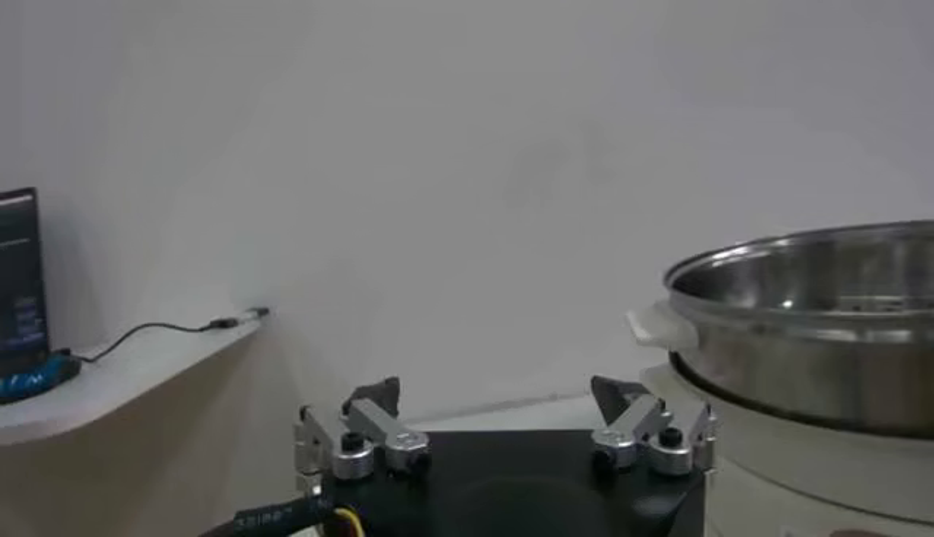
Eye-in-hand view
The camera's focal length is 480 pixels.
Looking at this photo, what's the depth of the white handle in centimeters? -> 37.3 cm
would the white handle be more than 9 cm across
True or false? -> False
